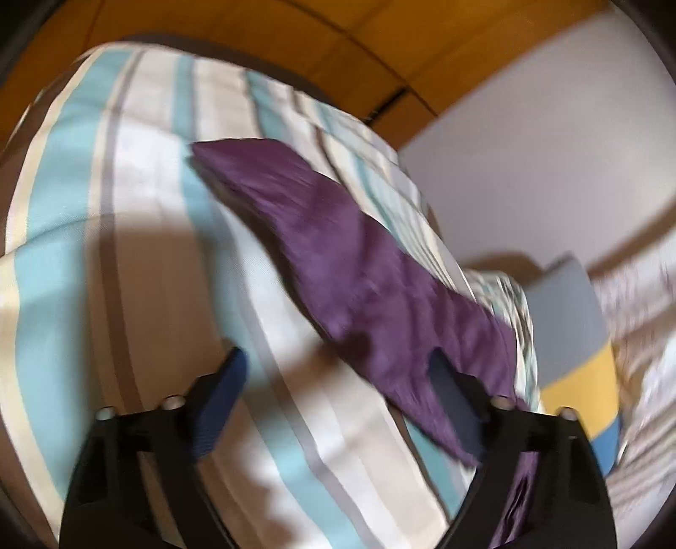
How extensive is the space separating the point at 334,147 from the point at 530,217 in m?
1.099

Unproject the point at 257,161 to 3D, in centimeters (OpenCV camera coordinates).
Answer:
(-5.2, -7.7, 14.9)

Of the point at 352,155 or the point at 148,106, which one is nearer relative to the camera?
the point at 148,106

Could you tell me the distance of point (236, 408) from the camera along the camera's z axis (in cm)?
10.5

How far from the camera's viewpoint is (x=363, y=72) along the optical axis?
0.757 metres

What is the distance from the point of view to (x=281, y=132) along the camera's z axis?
24.1 centimetres

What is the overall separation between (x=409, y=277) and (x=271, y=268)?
111 mm

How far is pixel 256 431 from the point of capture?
10.5 centimetres

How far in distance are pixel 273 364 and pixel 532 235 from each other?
1.254 metres

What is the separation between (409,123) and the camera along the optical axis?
1.143m

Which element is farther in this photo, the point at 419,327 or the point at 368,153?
the point at 368,153

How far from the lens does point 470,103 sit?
3.367 ft

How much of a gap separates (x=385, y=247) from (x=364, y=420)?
12.6 centimetres

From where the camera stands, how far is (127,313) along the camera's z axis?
88 millimetres

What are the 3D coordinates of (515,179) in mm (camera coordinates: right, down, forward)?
(839, -486, 959)

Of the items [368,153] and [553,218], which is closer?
[368,153]

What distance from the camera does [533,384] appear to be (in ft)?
2.125
